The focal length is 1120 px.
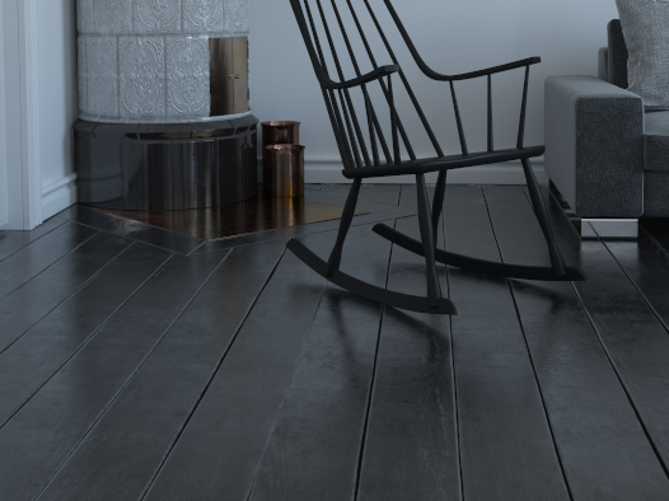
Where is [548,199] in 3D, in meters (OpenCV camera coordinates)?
(0.87, -0.21, 4.54)

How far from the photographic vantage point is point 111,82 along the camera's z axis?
4304mm

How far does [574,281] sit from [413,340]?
0.73 m

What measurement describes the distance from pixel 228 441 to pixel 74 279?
134 cm

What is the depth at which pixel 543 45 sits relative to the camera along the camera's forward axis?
15.6 ft

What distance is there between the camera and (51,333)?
2785 mm

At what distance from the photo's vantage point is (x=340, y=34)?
4.83 meters

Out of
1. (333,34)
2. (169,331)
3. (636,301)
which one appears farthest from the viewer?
(333,34)

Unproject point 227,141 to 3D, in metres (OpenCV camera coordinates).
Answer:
(-0.42, -0.43, 4.41)

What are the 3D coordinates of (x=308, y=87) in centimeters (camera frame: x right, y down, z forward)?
(-12, -72, 490)

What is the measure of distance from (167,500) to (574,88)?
2.55m

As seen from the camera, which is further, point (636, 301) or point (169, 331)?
point (636, 301)

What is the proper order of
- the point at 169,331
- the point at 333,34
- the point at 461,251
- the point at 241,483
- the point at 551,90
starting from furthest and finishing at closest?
1. the point at 333,34
2. the point at 551,90
3. the point at 461,251
4. the point at 169,331
5. the point at 241,483

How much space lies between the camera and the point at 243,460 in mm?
2040

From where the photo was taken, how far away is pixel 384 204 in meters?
4.46

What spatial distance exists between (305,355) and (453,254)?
926 mm

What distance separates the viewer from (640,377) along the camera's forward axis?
2.44 m

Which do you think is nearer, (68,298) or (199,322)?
(199,322)

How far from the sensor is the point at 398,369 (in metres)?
2.51

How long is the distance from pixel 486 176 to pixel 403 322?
216 centimetres

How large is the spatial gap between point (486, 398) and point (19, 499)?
0.93 meters

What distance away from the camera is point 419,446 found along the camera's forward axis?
209cm

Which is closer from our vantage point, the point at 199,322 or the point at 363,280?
the point at 199,322
